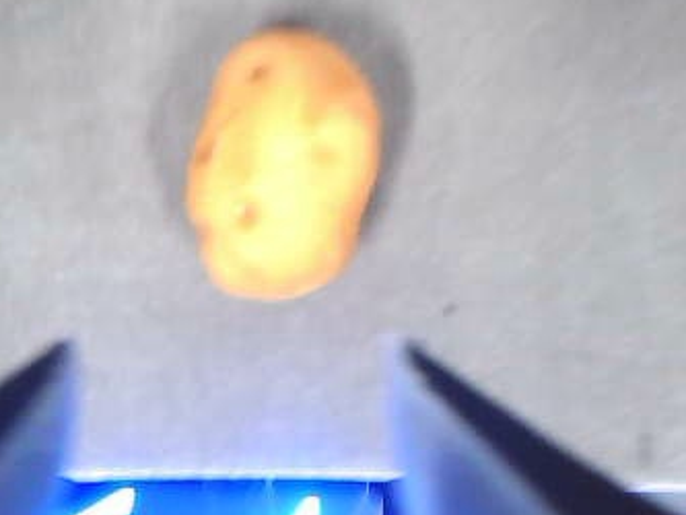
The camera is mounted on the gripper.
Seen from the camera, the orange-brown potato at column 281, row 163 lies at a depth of 296 millimetres.
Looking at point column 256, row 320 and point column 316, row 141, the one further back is point column 256, row 320.
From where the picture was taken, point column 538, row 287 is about 342 millimetres away.
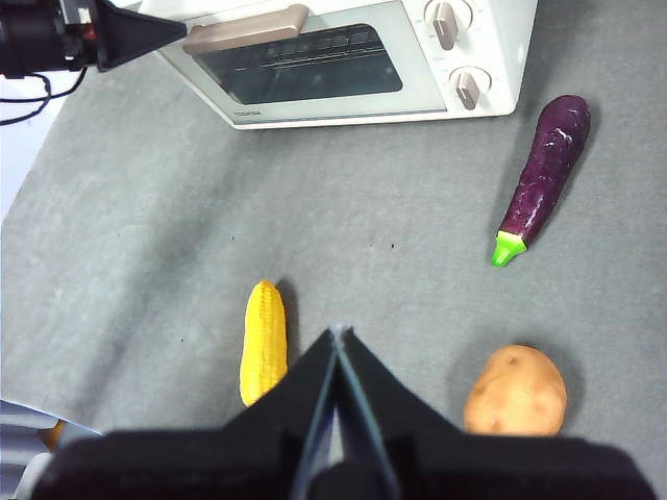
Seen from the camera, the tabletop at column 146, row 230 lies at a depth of 670 millimetres.
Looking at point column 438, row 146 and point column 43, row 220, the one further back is point column 43, row 220.
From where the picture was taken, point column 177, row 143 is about 721 millimetres away.
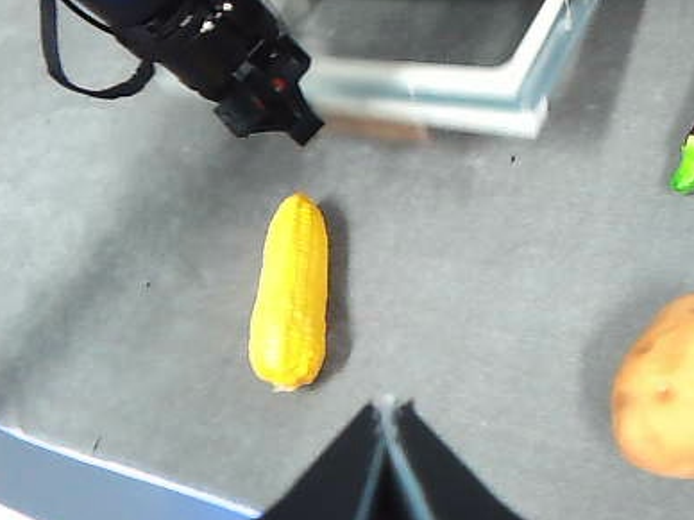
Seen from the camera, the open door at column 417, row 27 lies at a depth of 607 millimetres.
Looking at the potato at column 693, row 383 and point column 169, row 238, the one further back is point column 169, row 238.
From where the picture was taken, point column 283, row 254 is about 508 millimetres away.
